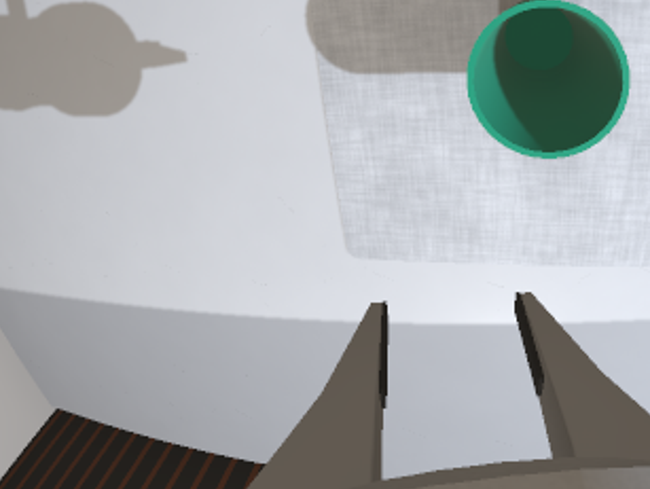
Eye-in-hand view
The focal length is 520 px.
For the log: distance between point <60, 58> and the cup at <547, 79> (metres)?
roughly 0.399 metres
For the log: distance between point <615, 415> and point <369, 87> (metres)?
roughly 0.284 metres
For the log: distance between point <464, 197> and point <53, 471> (metres)?
roughly 0.775 metres
For the log: distance between point <413, 384> and point <640, 255> (metres)?
roughly 0.236 metres
